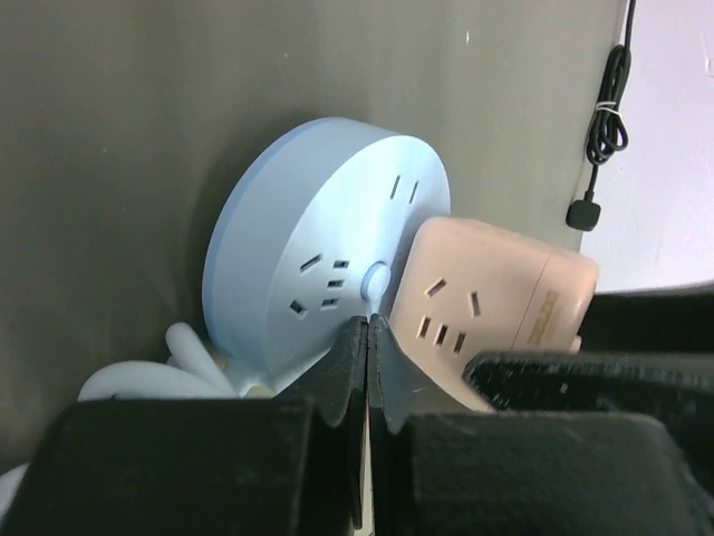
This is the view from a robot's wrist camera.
is the surface at (682, 107) behind the surface at (510, 39) depth-wise
yes

Which of the surface at (463, 208) and the surface at (621, 180) is at the greater distance from the camera?
The surface at (621, 180).

Tell me the depth offset from the surface at (225, 94) to the surface at (668, 219). Measure in cm.
54.5 cm more distance.

Need depth of the surface at (271, 85) from the camera. Measure in cm.
The camera is 14.0 cm from the surface at (271, 85).

How far are the surface at (668, 219) and the surface at (510, 39) from each other? Measure in cm.
My estimate is 54.4 cm.

